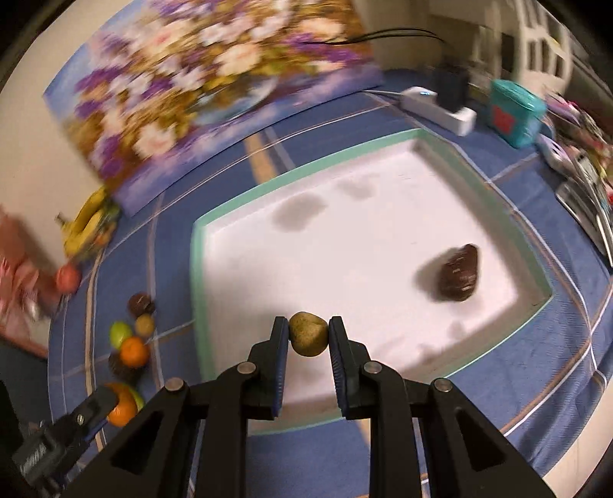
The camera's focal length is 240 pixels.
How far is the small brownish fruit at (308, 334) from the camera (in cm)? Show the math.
Actual size ≈ 2.5 cm
Opposite edges: (308, 312), (308, 357)
Size in the image = 357 − 312 = 45 px
Distance = focal length × actual size / size in the image = 240 × 2.5 / 45 = 13.3 cm
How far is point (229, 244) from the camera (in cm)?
26.0
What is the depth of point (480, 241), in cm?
17.6
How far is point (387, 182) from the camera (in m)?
0.235
